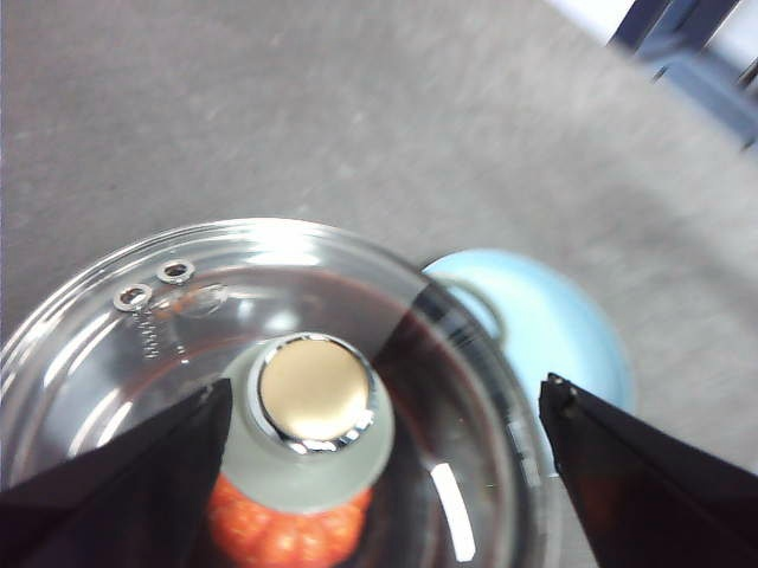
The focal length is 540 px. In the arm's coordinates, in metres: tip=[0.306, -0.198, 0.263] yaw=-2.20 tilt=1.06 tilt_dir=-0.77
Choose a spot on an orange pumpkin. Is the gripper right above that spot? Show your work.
Orange pumpkin: pixel (258, 537)
Spot straight below the gripper: (333, 496)
Error right in the image ≈ -0.023 m
Error up in the image ≈ -0.009 m
Image right, in the arm's axes = (cos(yaw), sin(yaw)) = (cos(-2.20), sin(-2.20)) = (-0.589, -0.808)
Image up, in the arm's axes = (-sin(yaw), cos(yaw)) = (0.808, -0.589)
Move = error right × image right + error up × image up = -0.023 × (-0.589, -0.808) + (-0.009) × (0.808, -0.589) = (0.006, 0.024) m
Goal = tip + move = (0.306, -0.198) + (0.006, 0.024) = (0.312, -0.174) m
Distance to move = √(0.006² + 0.024²) = 0.025 m
Lined up (within 0.02 m)? 0.025 ≥ 0.02, so no
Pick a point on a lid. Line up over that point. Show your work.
Lid: pixel (411, 444)
Spot straight below the gripper: (333, 496)
Error right in the image ≈ 0.053 m
Error up in the image ≈ 0.057 m
Image right, in the arm's axes = (cos(yaw), sin(yaw)) = (cos(-2.20), sin(-2.20)) = (-0.589, -0.808)
Image up, in the arm's axes = (-sin(yaw), cos(yaw)) = (0.808, -0.589)
Move = error right × image right + error up × image up = 0.053 × (-0.589, -0.808) + 0.057 × (0.808, -0.589) = (0.015, -0.076) m
Goal = tip + move = (0.306, -0.198) + (0.015, -0.076) = (0.321, -0.274) m
Distance to move = √(0.015² + (-0.076)²) = 0.077 m
Lined up to begin with (within 0.02 m)? 0.077 ≥ 0.02, so no
